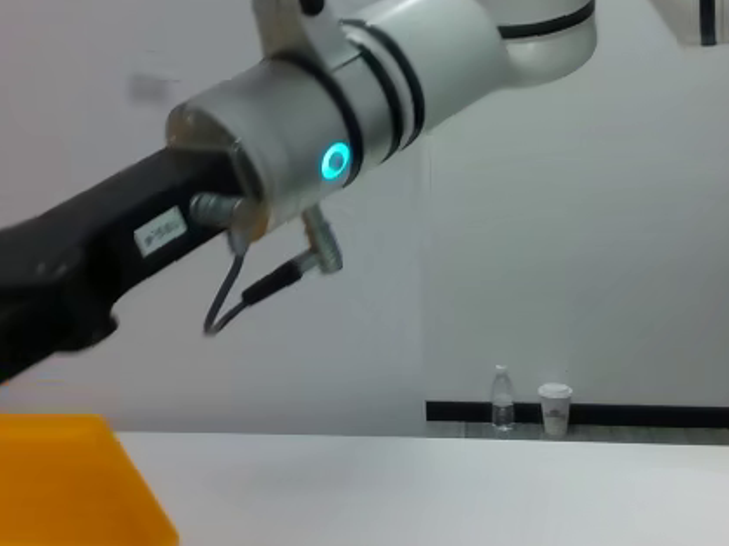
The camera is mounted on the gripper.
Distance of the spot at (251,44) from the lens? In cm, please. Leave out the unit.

76.8

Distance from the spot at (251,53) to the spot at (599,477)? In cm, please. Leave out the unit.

38.3

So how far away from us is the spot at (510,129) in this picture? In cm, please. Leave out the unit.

254.0

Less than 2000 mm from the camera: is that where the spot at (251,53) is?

Yes.

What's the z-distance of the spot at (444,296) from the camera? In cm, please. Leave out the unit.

267.2

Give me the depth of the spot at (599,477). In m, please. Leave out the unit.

0.705

